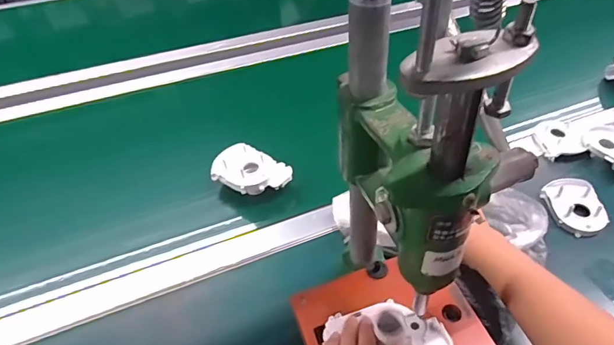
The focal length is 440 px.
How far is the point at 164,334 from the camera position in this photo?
481 millimetres

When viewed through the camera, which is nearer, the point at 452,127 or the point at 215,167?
the point at 452,127

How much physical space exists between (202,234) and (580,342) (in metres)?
0.43

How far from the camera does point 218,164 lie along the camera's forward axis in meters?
0.61

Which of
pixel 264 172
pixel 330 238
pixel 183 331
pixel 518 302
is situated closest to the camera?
pixel 518 302

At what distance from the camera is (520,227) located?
51.2 cm

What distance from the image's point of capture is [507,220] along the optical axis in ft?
1.74

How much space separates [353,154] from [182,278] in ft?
0.93

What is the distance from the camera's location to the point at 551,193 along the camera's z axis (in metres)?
0.56

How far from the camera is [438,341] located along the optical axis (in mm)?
375

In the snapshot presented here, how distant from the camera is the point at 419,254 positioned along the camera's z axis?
289mm

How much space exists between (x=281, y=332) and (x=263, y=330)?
0.061ft

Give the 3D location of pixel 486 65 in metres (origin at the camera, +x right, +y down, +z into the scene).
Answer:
(0.083, -0.049, 0.197)

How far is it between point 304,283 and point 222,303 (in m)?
0.09

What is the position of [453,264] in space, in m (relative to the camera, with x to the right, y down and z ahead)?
(0.098, 0.061, 0.289)

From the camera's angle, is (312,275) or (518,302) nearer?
(518,302)

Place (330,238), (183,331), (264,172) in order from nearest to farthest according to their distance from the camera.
(183,331) → (330,238) → (264,172)

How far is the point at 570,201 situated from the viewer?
1.797ft

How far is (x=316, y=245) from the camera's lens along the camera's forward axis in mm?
541

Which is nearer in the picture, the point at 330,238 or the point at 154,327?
the point at 154,327

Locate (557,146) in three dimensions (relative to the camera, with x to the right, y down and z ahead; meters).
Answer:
(0.369, -0.038, 0.623)

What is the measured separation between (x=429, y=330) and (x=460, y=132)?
222mm

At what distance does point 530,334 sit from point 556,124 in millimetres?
400
